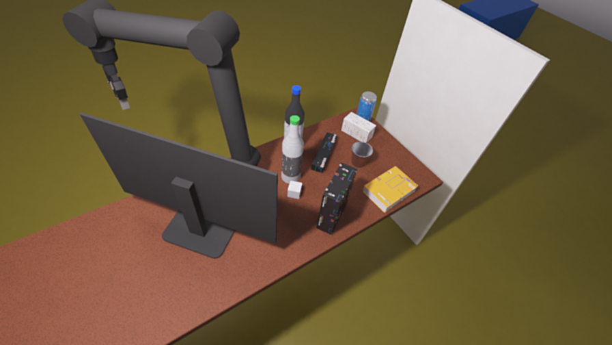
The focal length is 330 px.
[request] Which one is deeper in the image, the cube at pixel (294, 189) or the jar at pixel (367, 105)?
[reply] the jar
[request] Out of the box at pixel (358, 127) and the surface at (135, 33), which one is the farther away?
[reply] the box at pixel (358, 127)
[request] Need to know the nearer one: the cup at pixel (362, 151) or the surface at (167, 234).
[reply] the surface at (167, 234)
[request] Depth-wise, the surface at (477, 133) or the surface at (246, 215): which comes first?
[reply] the surface at (246, 215)
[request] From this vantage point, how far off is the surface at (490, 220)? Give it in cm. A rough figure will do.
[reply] 212 centimetres
